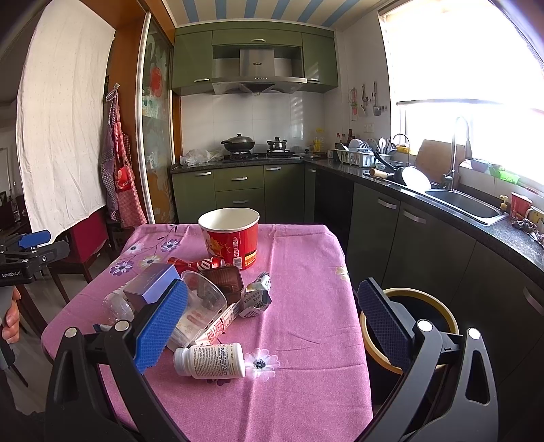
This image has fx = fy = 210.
Depth order question: does the pink tablecloth at pixel (306, 289) come after the spot at pixel (377, 141) going away from the camera? True or false?

False.

Does the spot at pixel (276, 116) lie beyond 3 metres of the camera? True or false?

False.

Hey, which is nearer the camera, the spot at pixel (168, 94) or the bin at pixel (428, 306)? Answer in a sentence.

Pretty sure it's the bin at pixel (428, 306).

Give me the range from the camera to the spot at pixel (340, 68). I need it in meters. A rough figure will do. Answer in a sentence.

I'd estimate 1.7 metres.

The spot at pixel (425, 290): more than 0.4 metres from the lens or not? True or false?

True.

What distance is the white pill bottle at pixel (210, 360) from the camera at (meters)? A rough figure will do. Answer in a sentence.

It's roughly 0.2 metres from the lens.

The spot at pixel (153, 155) — depth (meters)? A rough figure will do. Tell me briefly.

Estimated at 1.4 metres.

